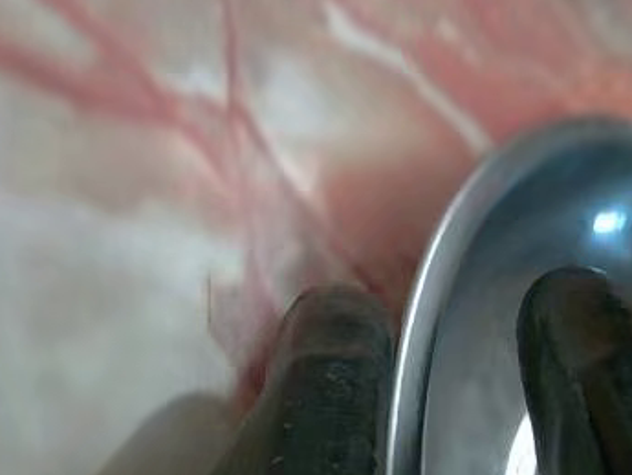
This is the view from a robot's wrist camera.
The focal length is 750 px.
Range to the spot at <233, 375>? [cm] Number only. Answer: 12.5
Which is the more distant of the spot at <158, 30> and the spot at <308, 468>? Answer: spot at <158, 30>
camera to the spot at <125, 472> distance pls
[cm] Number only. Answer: 10.9
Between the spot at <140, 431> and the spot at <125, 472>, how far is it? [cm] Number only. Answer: 0.6
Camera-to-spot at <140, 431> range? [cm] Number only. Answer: 11.2
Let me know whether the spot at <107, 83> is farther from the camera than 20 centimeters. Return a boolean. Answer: False
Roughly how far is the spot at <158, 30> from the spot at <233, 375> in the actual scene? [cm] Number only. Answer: 7.2
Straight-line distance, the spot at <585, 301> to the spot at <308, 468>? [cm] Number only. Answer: 4.1
